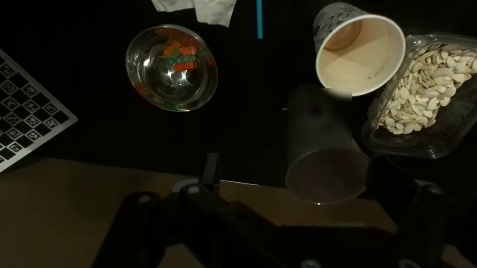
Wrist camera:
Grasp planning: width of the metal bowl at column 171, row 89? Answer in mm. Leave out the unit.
116
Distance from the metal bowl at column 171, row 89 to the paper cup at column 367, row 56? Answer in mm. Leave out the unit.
265
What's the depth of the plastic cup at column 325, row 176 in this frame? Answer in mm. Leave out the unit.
310
